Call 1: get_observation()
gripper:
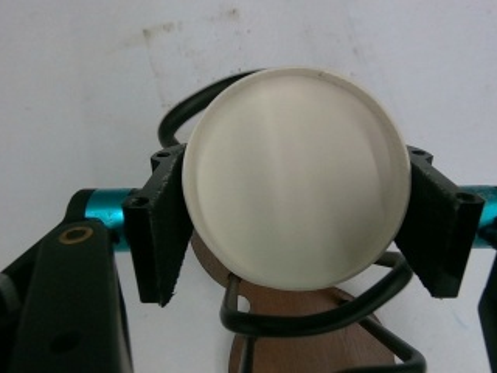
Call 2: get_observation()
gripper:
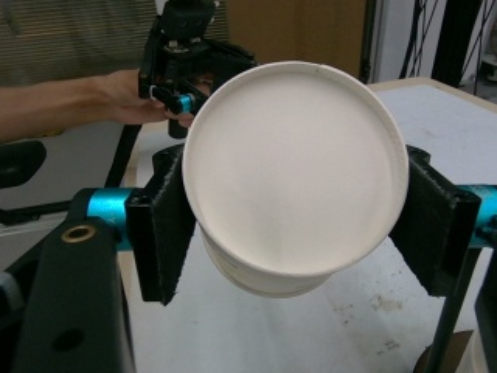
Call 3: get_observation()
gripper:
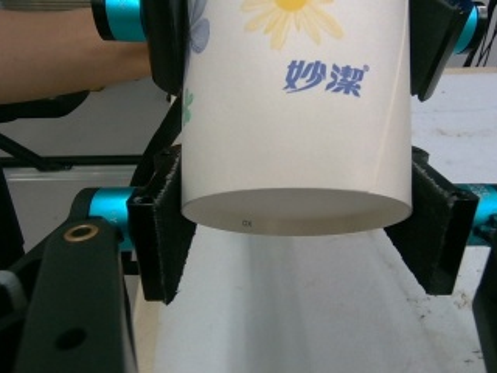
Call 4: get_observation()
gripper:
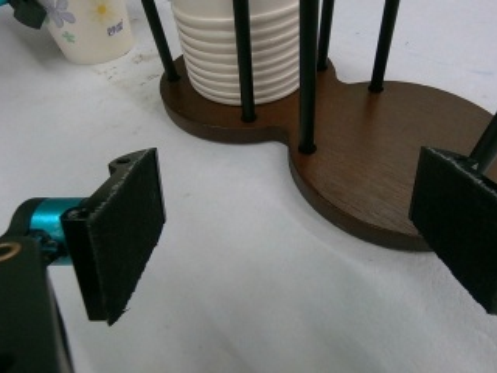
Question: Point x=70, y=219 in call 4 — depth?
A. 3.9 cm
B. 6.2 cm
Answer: B

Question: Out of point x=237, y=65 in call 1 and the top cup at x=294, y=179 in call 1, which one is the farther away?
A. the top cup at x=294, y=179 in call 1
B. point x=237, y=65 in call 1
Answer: B

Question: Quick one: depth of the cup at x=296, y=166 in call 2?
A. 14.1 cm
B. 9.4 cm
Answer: B

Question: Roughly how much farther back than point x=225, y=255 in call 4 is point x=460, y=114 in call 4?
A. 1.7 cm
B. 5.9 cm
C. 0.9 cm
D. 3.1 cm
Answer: D

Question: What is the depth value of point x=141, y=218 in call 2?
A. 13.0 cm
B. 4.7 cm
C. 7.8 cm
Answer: C

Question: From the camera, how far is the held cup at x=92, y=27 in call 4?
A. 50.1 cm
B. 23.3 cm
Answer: B

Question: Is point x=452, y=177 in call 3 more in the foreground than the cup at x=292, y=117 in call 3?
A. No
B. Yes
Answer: A

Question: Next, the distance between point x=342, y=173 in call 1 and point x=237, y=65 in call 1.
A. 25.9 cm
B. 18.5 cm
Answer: B

